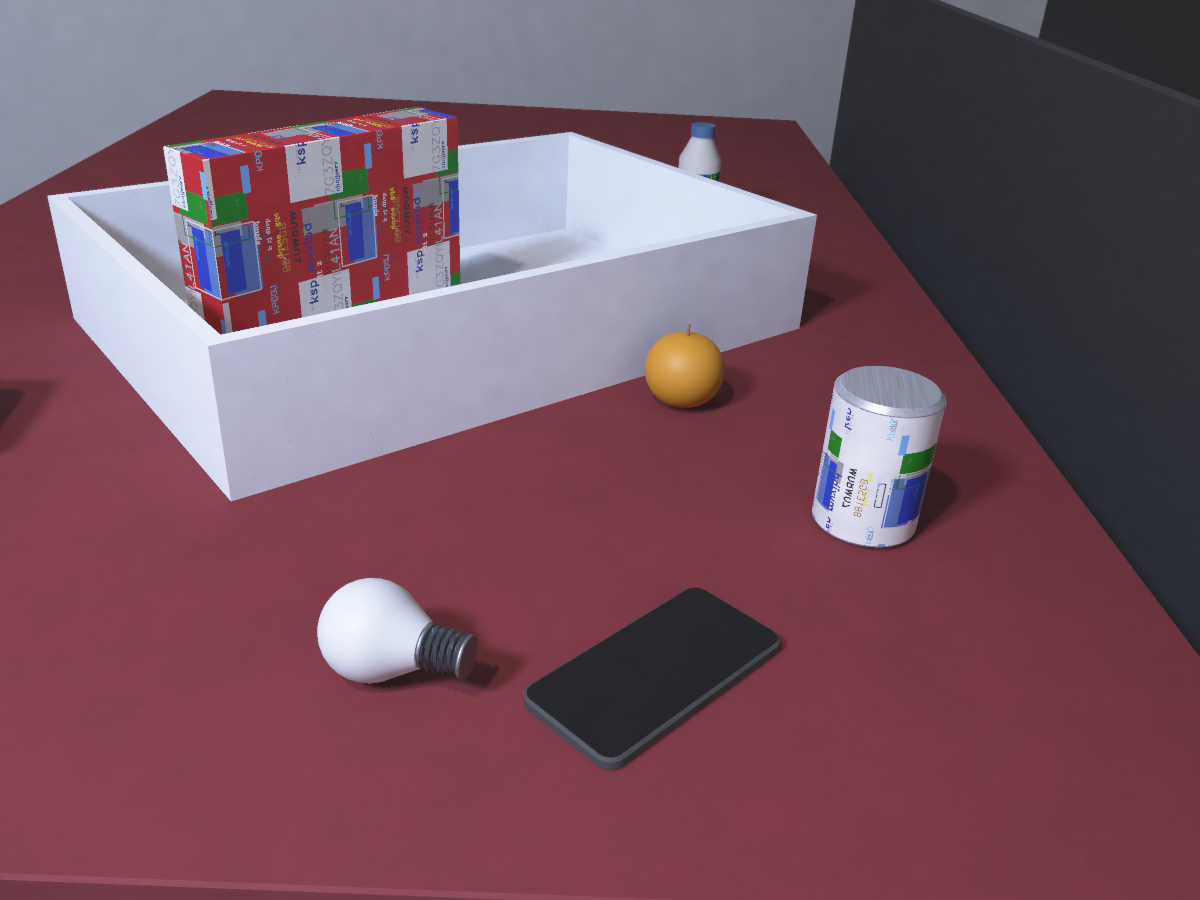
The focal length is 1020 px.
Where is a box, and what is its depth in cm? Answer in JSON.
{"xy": [316, 216], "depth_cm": 87.4}
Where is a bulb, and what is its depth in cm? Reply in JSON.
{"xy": [388, 635], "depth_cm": 54.4}
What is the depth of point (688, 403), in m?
0.870
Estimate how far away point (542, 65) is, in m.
4.160
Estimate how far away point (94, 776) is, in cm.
50.7
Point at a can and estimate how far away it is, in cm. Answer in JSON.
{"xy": [877, 455], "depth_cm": 67.6}
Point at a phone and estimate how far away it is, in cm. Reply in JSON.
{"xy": [649, 676], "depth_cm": 57.8}
